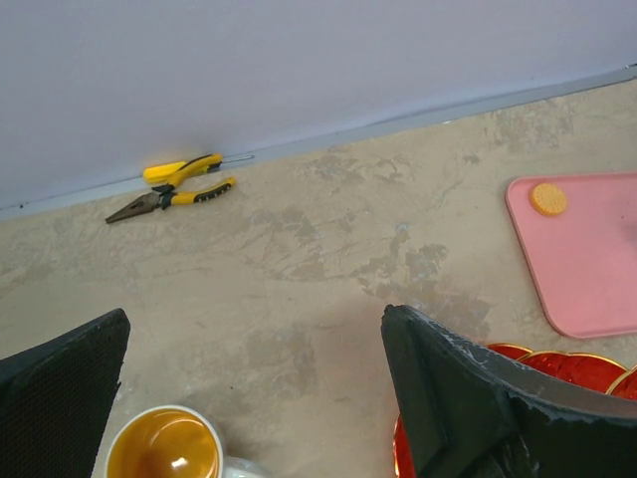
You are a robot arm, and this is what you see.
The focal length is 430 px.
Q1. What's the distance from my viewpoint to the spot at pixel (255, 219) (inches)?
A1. 20.9 inches

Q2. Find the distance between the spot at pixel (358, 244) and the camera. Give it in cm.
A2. 53.9 centimetres

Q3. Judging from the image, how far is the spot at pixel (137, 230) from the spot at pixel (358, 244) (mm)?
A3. 270 millimetres

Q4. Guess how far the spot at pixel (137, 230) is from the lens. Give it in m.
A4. 0.499 metres

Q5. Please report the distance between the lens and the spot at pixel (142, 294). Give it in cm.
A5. 46.9 centimetres

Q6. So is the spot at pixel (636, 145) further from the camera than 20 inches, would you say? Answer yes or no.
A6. yes

